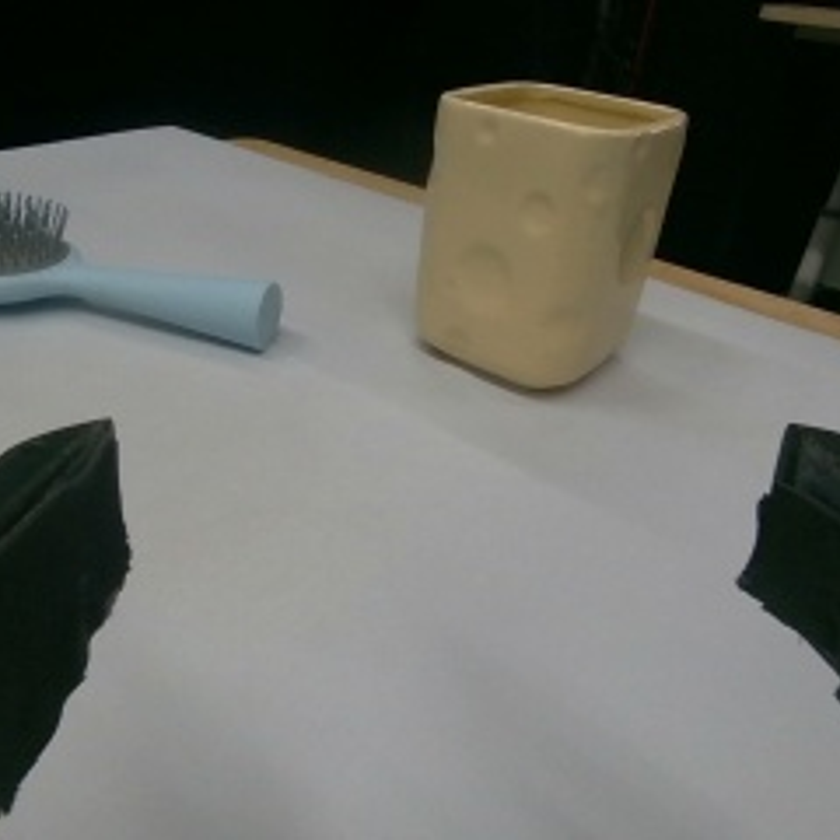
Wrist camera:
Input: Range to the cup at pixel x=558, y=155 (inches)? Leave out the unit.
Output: 10.8
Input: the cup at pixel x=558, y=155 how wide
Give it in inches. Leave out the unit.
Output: 3.9
